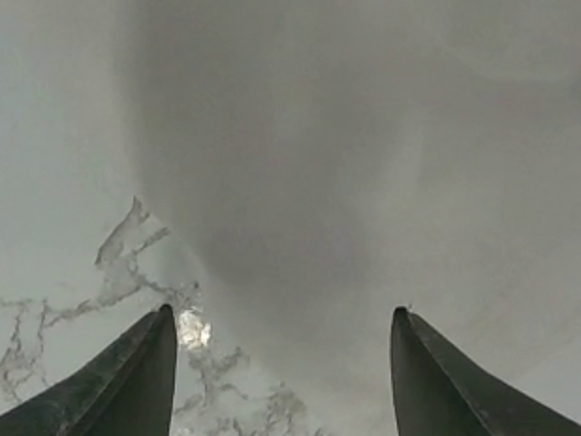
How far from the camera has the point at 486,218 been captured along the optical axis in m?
0.19

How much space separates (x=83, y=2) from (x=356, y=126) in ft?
0.21

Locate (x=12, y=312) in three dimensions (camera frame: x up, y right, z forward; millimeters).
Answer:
(-22, -66, 173)

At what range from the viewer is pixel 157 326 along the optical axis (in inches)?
5.32

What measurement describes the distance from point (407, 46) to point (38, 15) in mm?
79

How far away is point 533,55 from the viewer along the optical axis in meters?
0.17

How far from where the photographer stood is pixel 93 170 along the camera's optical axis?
0.16 meters

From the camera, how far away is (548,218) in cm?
19.3

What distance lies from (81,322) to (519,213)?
11.4 centimetres

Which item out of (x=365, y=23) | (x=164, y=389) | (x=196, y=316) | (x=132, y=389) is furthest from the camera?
(x=196, y=316)

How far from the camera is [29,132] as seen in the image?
0.515 ft

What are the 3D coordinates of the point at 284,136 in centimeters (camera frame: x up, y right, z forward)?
(1.9, -0.1, 16.9)

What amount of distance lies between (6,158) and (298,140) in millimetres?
64

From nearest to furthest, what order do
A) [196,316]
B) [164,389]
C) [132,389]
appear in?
[132,389] < [164,389] < [196,316]

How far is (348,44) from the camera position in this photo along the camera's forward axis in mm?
164

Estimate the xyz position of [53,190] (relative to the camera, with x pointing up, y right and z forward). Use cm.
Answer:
(0.6, -5.3, 16.3)

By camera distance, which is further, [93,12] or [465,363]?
[93,12]

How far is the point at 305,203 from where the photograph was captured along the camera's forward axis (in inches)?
6.97

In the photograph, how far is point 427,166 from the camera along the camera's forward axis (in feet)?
0.59

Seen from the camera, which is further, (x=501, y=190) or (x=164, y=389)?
(x=501, y=190)

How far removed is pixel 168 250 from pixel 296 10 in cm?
6.2

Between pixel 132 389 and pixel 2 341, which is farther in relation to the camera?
pixel 2 341

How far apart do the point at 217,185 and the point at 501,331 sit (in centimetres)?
9.2
